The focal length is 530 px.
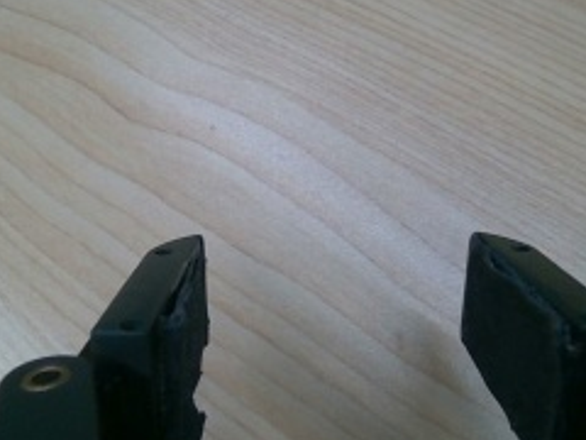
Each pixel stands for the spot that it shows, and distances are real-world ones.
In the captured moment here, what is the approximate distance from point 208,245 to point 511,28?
0.354ft

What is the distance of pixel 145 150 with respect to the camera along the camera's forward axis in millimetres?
147

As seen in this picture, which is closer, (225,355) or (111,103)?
(225,355)

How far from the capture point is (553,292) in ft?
0.239

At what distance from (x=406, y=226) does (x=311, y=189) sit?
0.026 m

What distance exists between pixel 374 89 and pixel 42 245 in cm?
9.9

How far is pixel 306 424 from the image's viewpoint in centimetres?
11.4

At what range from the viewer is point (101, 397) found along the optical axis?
0.217 feet

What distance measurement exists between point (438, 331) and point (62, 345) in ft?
0.290

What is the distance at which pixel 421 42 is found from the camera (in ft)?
0.514

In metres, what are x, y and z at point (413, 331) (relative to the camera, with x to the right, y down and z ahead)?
(0.028, 0.025, 0.121)

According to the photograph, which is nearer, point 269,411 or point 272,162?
point 269,411

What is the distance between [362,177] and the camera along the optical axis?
0.455ft

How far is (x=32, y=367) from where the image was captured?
6.4 centimetres

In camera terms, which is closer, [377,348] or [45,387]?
[45,387]

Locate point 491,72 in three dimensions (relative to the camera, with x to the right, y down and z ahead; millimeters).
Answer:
(56, -41, 150)

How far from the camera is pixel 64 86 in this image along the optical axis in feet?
0.522

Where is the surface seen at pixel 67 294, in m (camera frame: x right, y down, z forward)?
(-0.056, 0.019, 0.131)

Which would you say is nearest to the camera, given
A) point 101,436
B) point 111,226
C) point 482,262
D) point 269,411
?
point 101,436

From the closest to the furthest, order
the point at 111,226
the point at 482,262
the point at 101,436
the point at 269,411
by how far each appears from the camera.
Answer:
the point at 101,436
the point at 482,262
the point at 269,411
the point at 111,226

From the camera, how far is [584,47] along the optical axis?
152mm
